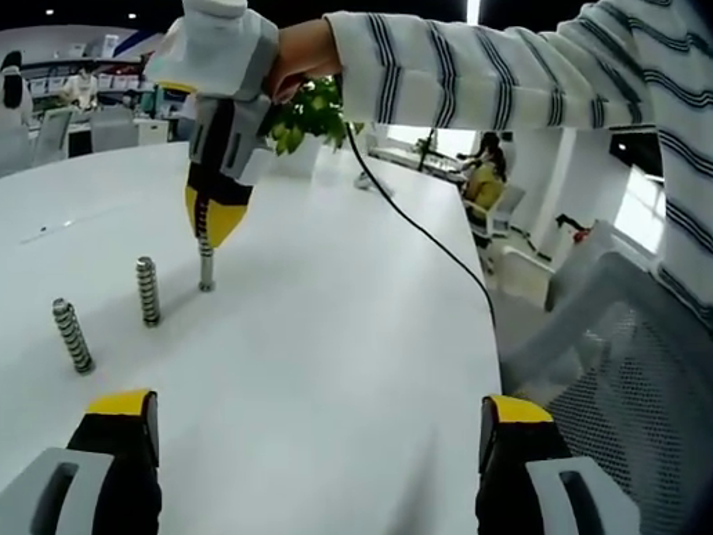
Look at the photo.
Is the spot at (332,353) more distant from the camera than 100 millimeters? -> Yes
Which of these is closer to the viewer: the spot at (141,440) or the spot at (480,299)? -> The spot at (141,440)
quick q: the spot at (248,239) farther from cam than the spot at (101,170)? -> No
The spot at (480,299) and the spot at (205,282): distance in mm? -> 352 millimeters
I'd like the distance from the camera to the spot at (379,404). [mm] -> 196 millimeters
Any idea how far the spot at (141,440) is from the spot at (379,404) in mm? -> 167 millimeters
